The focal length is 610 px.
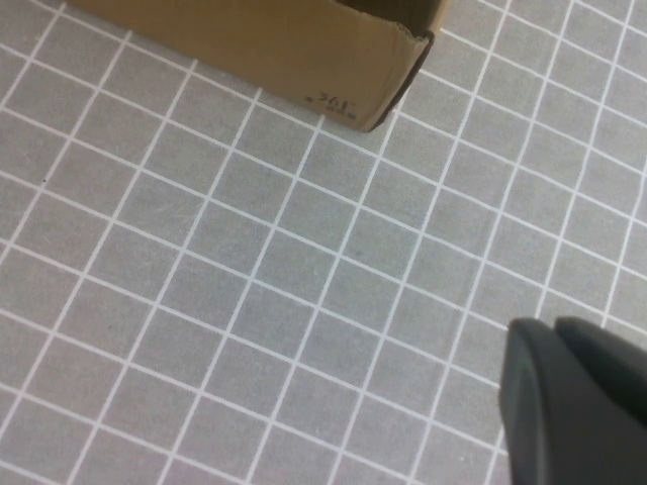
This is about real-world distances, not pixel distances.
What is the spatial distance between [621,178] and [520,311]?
0.453 ft

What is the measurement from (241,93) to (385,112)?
0.10 meters

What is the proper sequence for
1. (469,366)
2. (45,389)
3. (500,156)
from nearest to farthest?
(45,389), (469,366), (500,156)

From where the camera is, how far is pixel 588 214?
1.491 ft

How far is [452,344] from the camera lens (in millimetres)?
413

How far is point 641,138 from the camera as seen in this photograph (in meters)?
0.48

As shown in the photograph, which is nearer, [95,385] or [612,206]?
[95,385]

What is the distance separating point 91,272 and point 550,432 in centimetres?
35.1

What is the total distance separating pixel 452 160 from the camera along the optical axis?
0.45m

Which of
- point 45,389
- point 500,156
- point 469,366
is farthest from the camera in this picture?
point 500,156

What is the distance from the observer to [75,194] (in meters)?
0.39

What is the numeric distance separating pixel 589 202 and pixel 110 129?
347mm

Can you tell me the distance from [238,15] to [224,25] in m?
0.02

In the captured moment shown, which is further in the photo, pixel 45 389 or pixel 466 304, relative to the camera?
pixel 466 304

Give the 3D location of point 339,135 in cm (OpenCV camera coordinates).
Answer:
(1.7, -8.2, 43.5)

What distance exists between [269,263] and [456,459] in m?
0.18

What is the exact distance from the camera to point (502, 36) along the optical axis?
47.8 centimetres

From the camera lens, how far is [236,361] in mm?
387

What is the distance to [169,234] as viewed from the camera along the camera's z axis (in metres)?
0.40

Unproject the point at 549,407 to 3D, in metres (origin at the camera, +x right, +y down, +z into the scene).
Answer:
(0.032, 0.022, 0.084)

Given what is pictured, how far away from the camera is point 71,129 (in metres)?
0.40

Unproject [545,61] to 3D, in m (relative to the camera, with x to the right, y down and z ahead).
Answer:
(0.180, -0.148, 0.479)

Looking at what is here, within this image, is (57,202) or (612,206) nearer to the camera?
(57,202)
